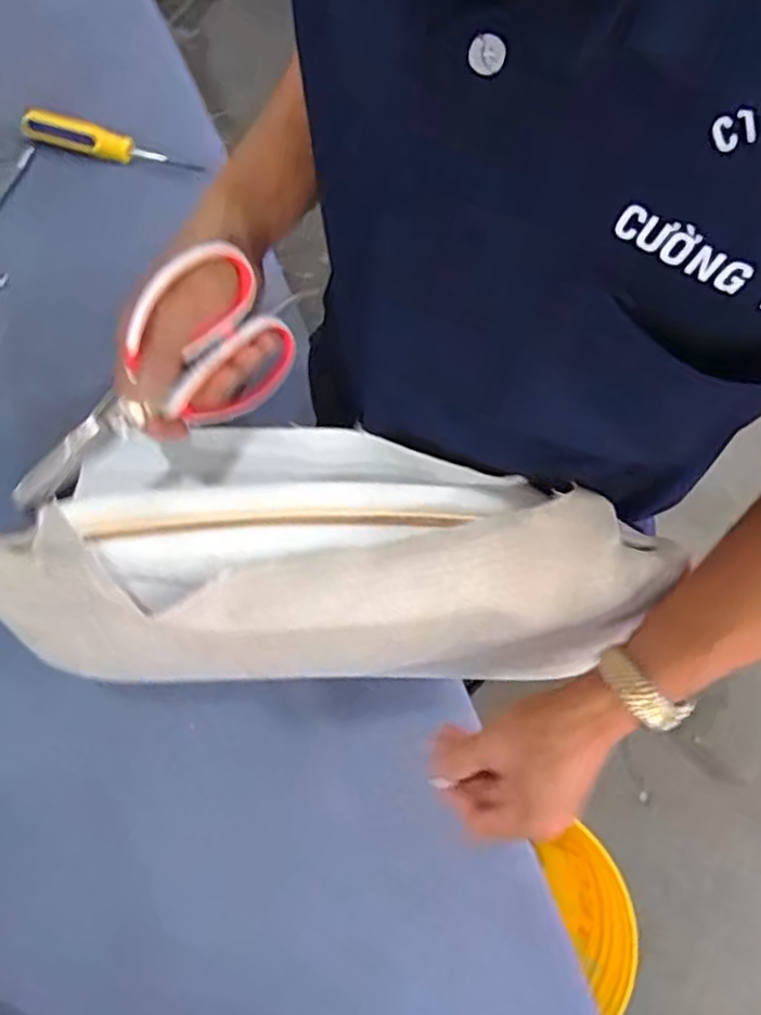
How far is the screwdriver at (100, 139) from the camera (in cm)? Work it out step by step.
Edge pixels: (20, 124), (204, 168)
True size parallel to the image plane ≈ 20.1 cm
Apparent size = √((204 − 20)² + (168 − 124)²) = 189 px
Focal length ≈ 660 px
Depth = focal length × true size / apparent size = 660 × 20.1 / 189 = 70.2 cm
